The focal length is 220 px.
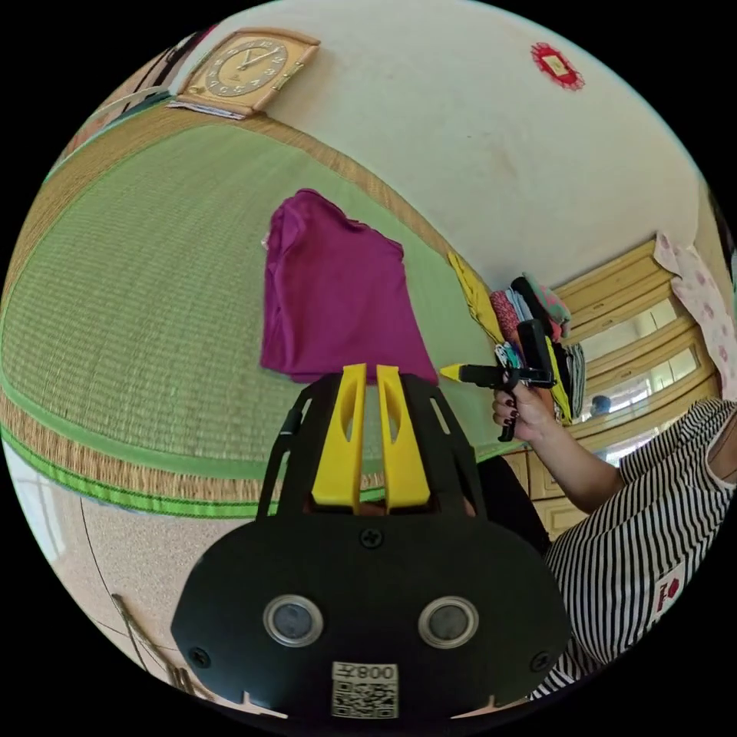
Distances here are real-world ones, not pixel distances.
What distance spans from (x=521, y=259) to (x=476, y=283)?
57.7cm

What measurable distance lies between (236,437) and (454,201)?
122.5 cm

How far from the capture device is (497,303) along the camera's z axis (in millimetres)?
1167

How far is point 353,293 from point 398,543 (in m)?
0.36

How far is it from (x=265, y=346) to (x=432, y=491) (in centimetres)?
23.5

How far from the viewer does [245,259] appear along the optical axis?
25.0cm

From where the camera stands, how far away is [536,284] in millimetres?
1021

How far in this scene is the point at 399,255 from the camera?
0.50 meters

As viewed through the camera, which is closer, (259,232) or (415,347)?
(259,232)

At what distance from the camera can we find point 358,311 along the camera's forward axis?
34.6 cm

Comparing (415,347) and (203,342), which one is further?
(415,347)

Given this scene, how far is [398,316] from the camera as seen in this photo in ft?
1.39

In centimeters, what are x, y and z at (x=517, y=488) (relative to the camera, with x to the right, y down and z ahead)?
(37.1, 29.1, 44.0)

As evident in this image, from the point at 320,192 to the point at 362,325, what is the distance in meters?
0.39

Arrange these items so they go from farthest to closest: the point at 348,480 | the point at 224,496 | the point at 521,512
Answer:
the point at 521,512
the point at 224,496
the point at 348,480

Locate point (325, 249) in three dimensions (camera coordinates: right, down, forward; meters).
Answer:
(-0.083, -0.221, 0.339)

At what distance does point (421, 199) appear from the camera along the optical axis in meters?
0.81

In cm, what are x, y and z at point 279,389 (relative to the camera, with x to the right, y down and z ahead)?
(-10.5, 1.6, 23.2)

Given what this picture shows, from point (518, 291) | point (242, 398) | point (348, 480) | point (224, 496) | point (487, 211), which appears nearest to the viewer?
point (348, 480)

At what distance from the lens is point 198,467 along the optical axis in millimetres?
146

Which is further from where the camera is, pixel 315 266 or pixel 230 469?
pixel 315 266

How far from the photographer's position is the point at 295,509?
5.7 cm

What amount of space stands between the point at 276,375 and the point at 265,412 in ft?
0.15
